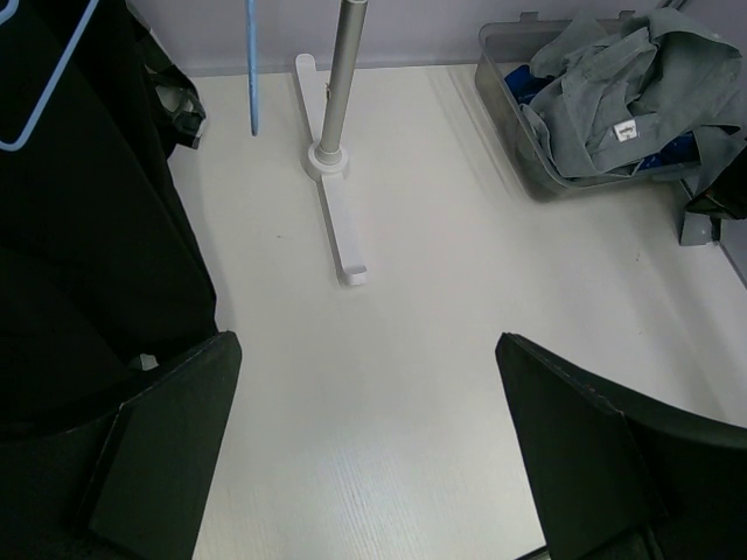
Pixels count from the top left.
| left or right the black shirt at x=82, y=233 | Left. |
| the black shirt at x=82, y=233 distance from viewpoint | 0.309 m. |
